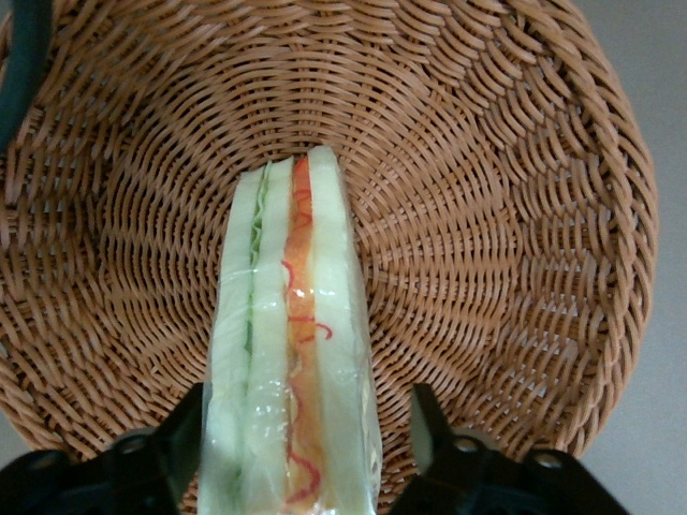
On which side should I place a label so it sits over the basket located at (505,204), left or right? Right
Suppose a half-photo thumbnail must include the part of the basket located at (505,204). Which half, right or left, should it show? Right
